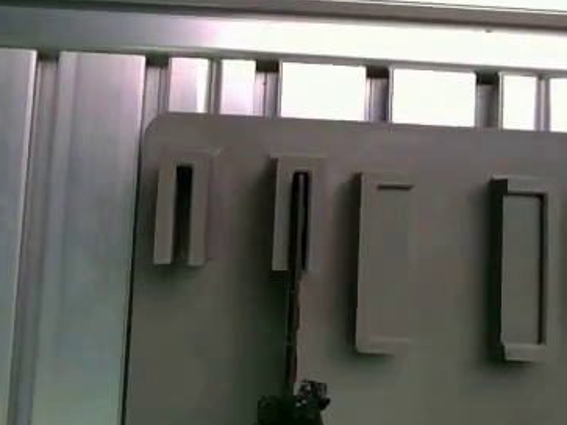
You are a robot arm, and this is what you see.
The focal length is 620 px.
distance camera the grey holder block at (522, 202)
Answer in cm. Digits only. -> 20.2
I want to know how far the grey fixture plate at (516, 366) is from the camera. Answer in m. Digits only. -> 0.208
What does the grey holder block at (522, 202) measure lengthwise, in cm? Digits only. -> 5.8
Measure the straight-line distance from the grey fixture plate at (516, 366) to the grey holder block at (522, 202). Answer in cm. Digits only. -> 5.6
